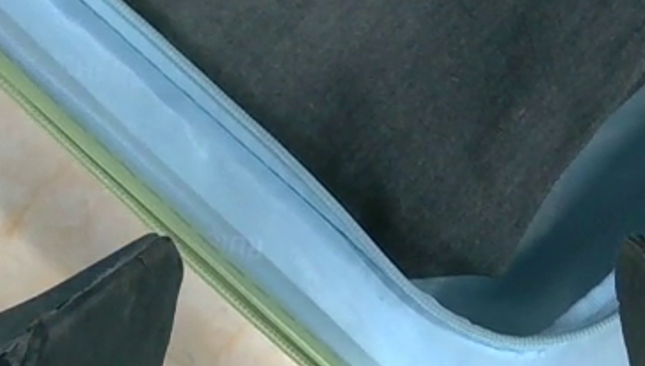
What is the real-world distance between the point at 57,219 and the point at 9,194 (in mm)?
24

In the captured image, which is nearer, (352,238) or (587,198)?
(352,238)

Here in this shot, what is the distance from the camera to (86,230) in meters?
0.354

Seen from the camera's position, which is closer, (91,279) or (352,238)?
(91,279)

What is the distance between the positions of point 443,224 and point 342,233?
39mm

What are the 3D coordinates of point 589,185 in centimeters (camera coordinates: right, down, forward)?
(12.8, 0.1, 35.8)

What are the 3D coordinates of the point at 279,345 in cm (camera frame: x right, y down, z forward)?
(-1.3, 5.3, 25.5)

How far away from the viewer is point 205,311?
14.01 inches

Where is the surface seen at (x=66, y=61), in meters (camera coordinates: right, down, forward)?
(-0.081, -0.039, 0.252)

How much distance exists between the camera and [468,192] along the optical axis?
0.268 m

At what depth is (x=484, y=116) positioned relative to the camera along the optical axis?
26.6 cm

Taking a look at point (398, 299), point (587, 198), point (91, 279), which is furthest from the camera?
point (587, 198)

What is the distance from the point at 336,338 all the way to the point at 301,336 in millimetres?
12

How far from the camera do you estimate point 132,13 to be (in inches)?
10.27

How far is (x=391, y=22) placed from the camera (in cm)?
27.0

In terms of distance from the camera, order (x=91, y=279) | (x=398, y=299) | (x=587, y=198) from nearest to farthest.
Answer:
1. (x=91, y=279)
2. (x=398, y=299)
3. (x=587, y=198)

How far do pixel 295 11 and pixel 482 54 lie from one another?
0.223ft

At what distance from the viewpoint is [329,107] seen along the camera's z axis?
27.3cm

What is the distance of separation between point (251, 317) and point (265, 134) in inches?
2.38

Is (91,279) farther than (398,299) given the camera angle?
No

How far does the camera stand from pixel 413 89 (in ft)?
0.884

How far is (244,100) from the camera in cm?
27.8

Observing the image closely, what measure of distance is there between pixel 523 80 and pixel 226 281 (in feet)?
0.400
